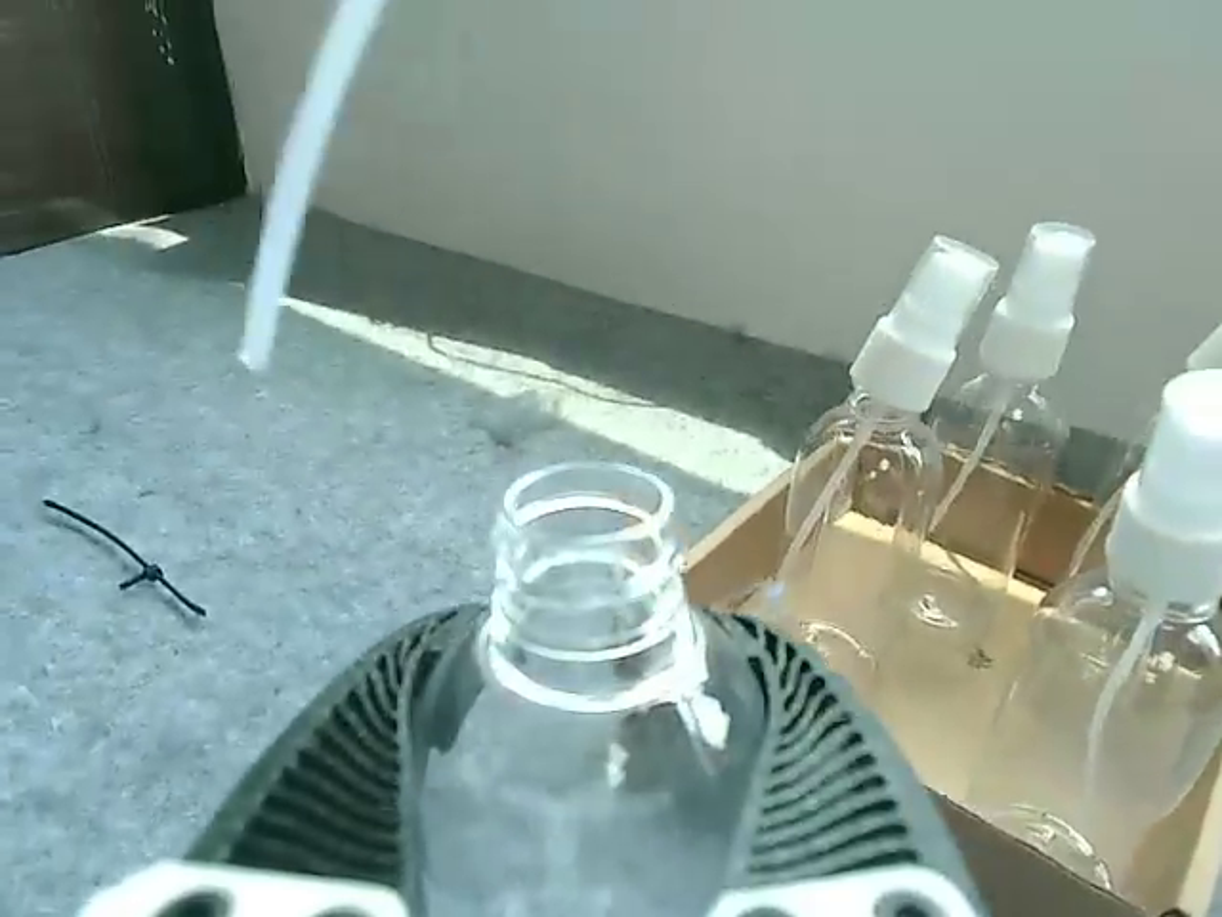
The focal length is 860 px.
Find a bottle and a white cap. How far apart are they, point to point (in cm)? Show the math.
Bottle: pixel (1104, 730), depth ≈ 18.3 cm
White cap: pixel (905, 358), depth ≈ 21.9 cm
Offset in the image plane ≈ 8.9 cm
Depth offset = 21.9 - 18.3 = 3.6 cm
Total distance = √(offset in the image plane² + depth offset²) = √(8.9² + 3.6²) = 9.6 cm
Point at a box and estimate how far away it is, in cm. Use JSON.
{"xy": [1020, 883], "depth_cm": 20.0}
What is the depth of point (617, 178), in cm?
52.0
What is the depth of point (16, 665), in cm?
28.2
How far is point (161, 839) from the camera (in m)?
0.232
